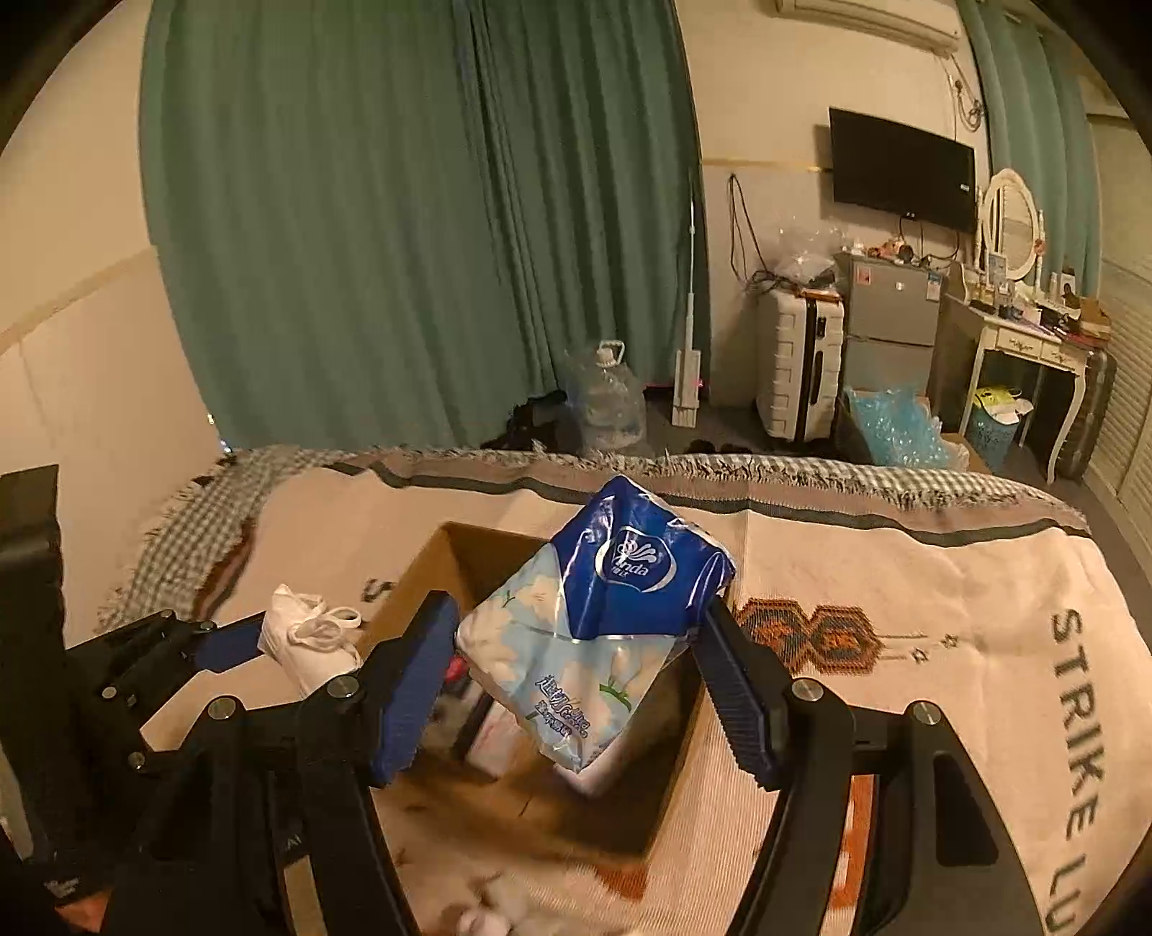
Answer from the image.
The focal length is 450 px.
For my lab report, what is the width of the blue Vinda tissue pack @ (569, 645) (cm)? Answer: Around 4.4 cm.
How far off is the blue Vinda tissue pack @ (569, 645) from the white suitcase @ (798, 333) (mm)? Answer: Around 1598 mm.
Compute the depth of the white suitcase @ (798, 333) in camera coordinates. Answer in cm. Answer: Around 136.8 cm.
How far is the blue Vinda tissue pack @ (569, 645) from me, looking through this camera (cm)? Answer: Around 10.3 cm.
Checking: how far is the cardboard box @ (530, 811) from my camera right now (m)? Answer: Around 0.250 m.
